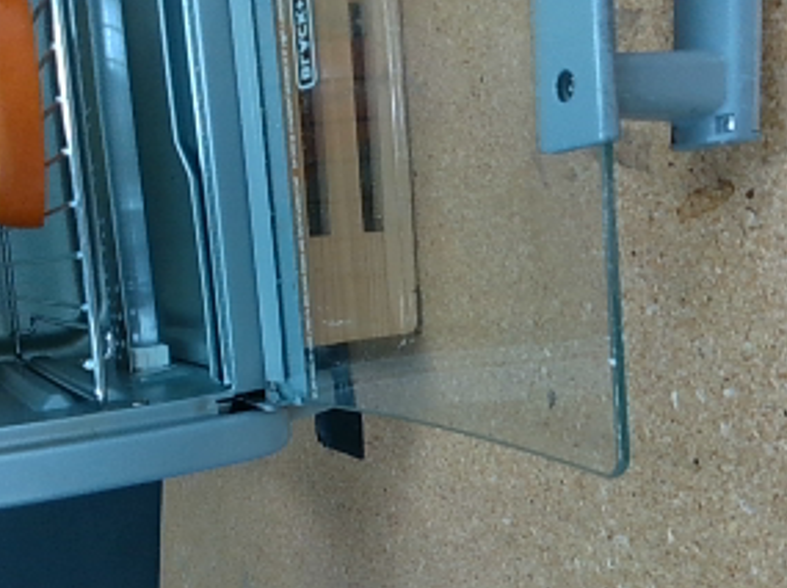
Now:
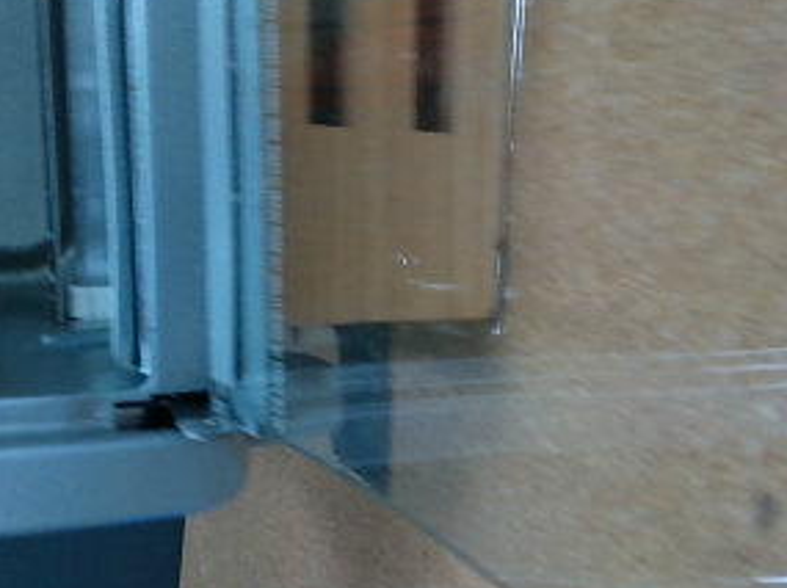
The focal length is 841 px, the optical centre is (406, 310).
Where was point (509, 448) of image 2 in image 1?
[432, 406]
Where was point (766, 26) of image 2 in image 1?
[527, 181]
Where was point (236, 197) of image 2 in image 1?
[278, 280]
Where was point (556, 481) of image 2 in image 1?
[460, 416]
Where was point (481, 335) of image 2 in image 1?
[409, 343]
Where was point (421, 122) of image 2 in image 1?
[366, 227]
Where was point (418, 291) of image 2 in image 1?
[373, 319]
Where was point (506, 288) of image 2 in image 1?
[422, 313]
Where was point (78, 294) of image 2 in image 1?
[138, 353]
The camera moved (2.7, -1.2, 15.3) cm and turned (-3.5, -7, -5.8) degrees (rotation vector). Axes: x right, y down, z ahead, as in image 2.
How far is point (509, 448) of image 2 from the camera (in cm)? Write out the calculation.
Match in image 1: (432, 406)
Lens distortion: small
Without the rotation = (432, 406) rotated by (3.5, 7, 5.8) degrees = (528, 362)
Parallax in y = 362 - 448 = -86 px
Pixels from centre = 362 - 310 = 52 px
Depth = (focal length × move down - pixels from centre × move ahead) / parallax = (841 × (-1.2) - 52 × 15.3) / (-86) = (-1009.2 - 795.6) / (-86) = -1804.8 / (-86) = 21.0 cm
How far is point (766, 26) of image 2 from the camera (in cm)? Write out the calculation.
Match in image 1: (527, 181)
Lens distortion: small
Without the rotation = (527, 181) rotated by (3.5, 7, 5.8) degrees = (652, 142)
Parallax in y = 142 - 26 = 116 px
Pixels from centre = 142 - 310 = -168 px
Depth = (focal length × move down - pixels from centre × move ahead) / parallax = (841 × (-1.2) - (-168) × 15.3) / 116 = (-1009.2 - (-2570.4)) / 116 = 1561.2 / 116 = 13.5 cm
